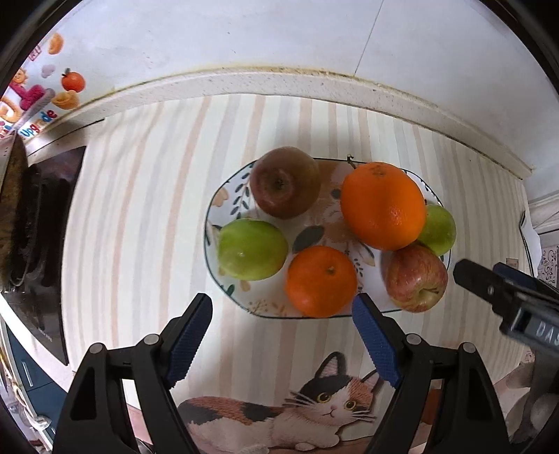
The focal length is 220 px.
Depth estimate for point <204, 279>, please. 21.6 centimeters
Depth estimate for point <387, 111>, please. 25.3 centimeters
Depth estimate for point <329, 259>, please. 16.6 centimeters
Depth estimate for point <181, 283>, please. 21.4 centimeters
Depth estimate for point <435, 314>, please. 21.3 centimeters
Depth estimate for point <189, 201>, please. 22.9 centimeters
